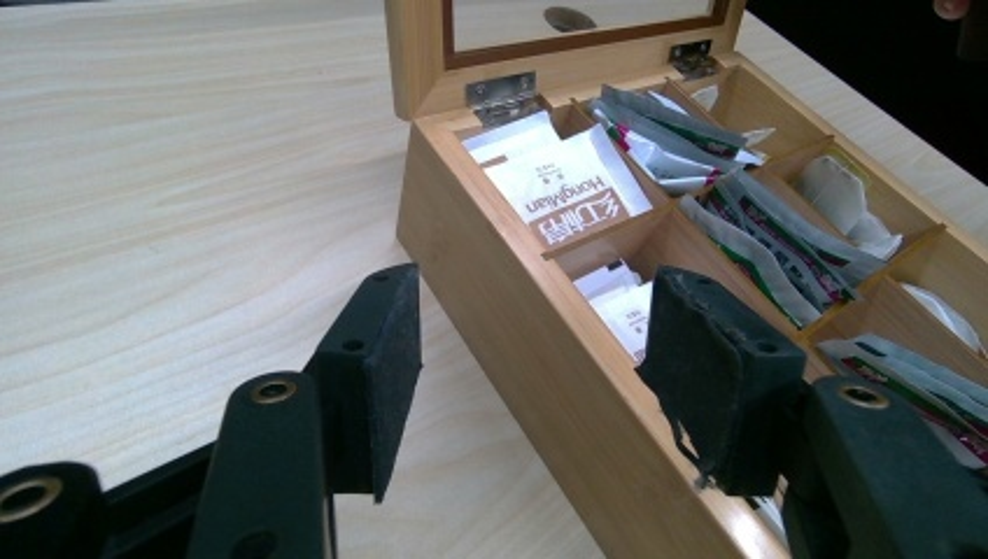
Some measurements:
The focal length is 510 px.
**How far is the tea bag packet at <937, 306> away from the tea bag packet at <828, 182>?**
Somewhere around 0.079 meters.

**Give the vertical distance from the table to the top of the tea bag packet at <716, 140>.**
Its top is 0.085 meters up.

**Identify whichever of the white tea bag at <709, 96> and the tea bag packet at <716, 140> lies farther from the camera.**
Looks like the white tea bag.

